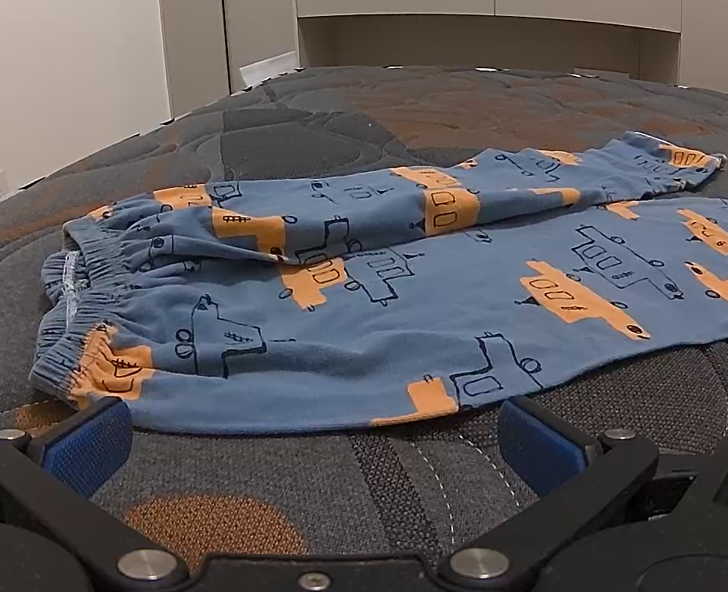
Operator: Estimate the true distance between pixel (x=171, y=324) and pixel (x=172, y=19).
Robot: approx. 2199 mm
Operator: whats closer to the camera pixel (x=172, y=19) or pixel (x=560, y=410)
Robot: pixel (x=560, y=410)
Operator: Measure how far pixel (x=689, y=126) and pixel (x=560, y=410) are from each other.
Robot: approx. 801 mm
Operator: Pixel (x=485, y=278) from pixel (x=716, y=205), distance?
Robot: approx. 309 mm
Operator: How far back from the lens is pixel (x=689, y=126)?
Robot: approx. 812 mm
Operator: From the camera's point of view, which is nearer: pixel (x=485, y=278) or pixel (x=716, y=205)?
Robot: pixel (x=485, y=278)
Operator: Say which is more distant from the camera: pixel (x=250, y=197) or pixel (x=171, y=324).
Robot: pixel (x=250, y=197)
